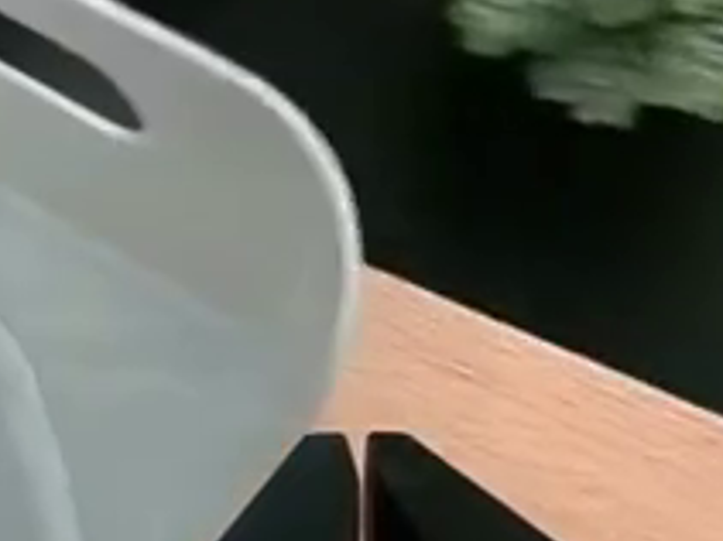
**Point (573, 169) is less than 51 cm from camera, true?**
Yep.

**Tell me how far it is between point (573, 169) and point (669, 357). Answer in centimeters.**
6.4 cm.

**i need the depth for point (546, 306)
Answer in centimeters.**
32.9 cm.

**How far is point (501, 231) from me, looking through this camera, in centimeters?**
33.8 cm.

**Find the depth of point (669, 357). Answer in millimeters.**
322 mm.

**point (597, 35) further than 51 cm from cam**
Nope.

